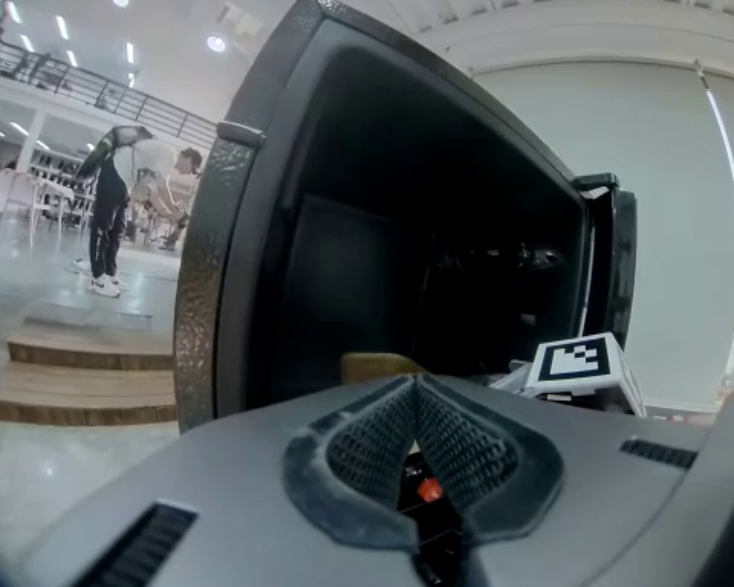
Estimate the camera's range to the spot at (554, 129). Measure in centimetres.
102.8 centimeters
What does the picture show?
A gripper with dark textured fingers faces an open, dark box-like appliance in a large bright hall, with a person bending over in the background.
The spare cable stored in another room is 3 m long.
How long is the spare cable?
The spare cable is 3 m long.
how far away is the spot at (283, 173) from the camera in this shot
Measure in centimetres.
11.2 centimeters
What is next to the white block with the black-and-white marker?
The gripper's dark textured fingers are next to the marked white block, to its left.
distance the spot at (613, 298) and the fridge at (324, 274)
Measure in centimetres.
50.0 centimeters
Depth check: which is nearer the camera, the spot at (257, 87) or the fridge at (324, 274)?
the spot at (257, 87)
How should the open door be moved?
Swing it gently on its hinge.
